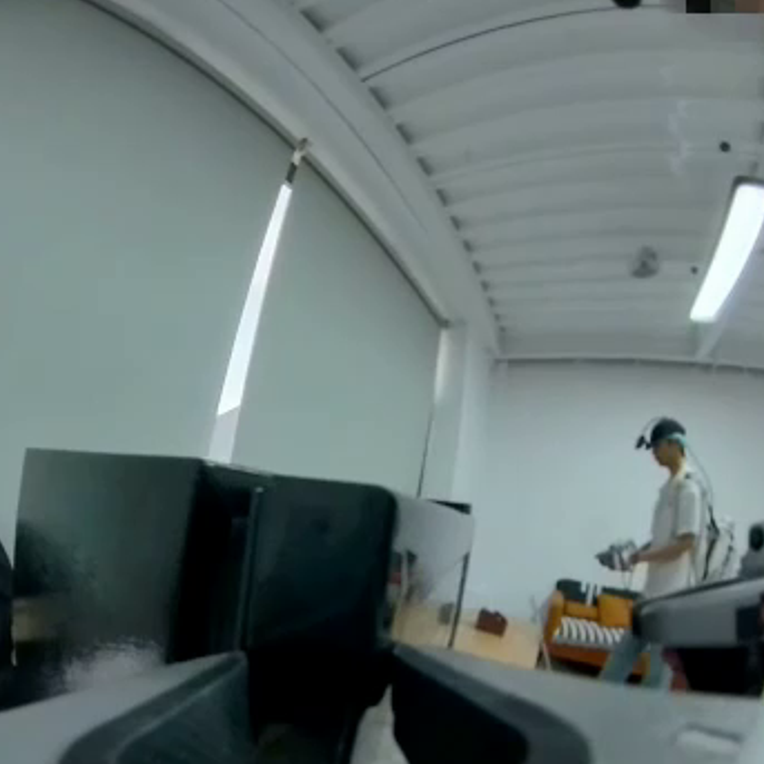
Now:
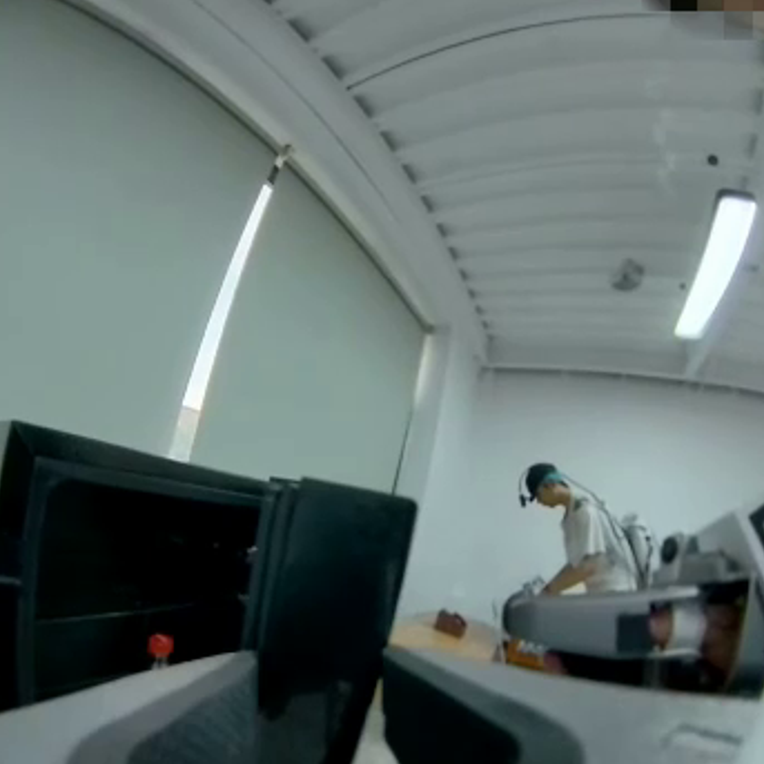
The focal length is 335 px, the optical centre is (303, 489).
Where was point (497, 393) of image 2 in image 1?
[511, 384]
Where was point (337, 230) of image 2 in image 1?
[355, 226]
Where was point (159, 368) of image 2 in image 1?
[191, 376]
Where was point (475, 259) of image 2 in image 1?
[489, 251]
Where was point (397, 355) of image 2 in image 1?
[416, 351]
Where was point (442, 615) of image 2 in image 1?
[483, 614]
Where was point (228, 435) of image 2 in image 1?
[265, 441]
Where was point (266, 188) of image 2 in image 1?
[285, 185]
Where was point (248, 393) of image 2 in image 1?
[282, 398]
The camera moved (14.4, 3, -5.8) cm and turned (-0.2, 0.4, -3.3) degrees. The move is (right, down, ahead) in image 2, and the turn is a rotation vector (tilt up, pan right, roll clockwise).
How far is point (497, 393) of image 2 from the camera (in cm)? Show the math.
In image 1: (511, 384)
Lens distortion: too large to triangulate
Depth: about 274.4 cm
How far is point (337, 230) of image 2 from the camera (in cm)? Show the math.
In image 1: (355, 226)
Lens distortion: too large to triangulate
Depth: about 142.1 cm
